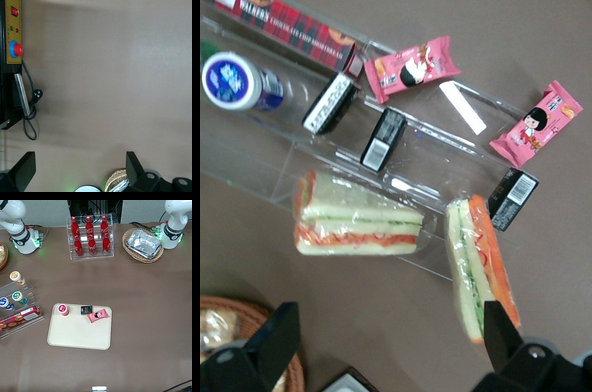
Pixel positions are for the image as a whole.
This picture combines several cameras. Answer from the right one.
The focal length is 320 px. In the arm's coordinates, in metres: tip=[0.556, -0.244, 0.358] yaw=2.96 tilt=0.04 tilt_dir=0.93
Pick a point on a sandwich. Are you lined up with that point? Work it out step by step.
Sandwich: pixel (481, 266)
Spot straight below the gripper: (409, 215)
Error right in the picture ≈ 0.072 m
Error up in the picture ≈ -0.044 m
Picture right, in the arm's axes = (cos(yaw), sin(yaw)) = (cos(2.96), sin(2.96)) = (-0.984, 0.181)
Picture up, in the arm's axes = (-sin(yaw), cos(yaw)) = (-0.181, -0.984)
Move = error right × picture right + error up × picture up = 0.072 × (-0.984, 0.181) + (-0.044) × (-0.181, -0.984) = (-0.063, 0.056) m
Target = tip + move = (0.556, -0.244) + (-0.063, 0.056) = (0.493, -0.188) m
Distance to move = √((-0.063)² + 0.056²) = 0.084 m
Lined up (within 0.02 m)? 0.084 ≥ 0.02, so no
